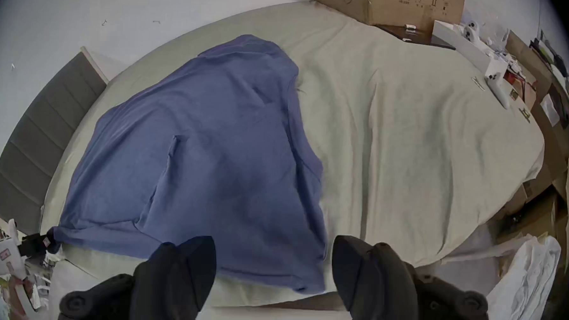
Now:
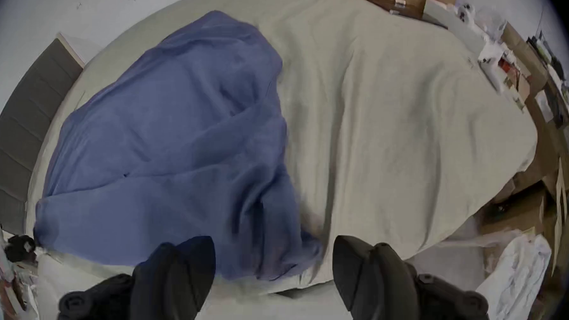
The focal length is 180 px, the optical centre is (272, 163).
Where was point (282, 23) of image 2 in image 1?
[309, 55]
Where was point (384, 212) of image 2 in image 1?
[408, 224]
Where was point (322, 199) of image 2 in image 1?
[357, 214]
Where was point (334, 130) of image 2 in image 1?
[364, 156]
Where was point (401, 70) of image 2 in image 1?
[417, 98]
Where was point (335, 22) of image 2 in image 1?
[356, 54]
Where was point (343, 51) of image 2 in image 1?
[366, 83]
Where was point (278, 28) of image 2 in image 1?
[306, 60]
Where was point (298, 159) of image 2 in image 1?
[336, 181]
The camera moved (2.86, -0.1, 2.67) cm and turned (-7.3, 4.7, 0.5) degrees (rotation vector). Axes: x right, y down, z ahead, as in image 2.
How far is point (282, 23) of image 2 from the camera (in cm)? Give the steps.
Match in image 1: (309, 55)
Lens distortion: too large to triangulate
Estimated depth ≈ 27.0 cm
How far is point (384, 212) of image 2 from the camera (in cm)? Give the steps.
Match in image 1: (408, 224)
Lens distortion: too large to triangulate
Estimated depth ≈ 12.9 cm
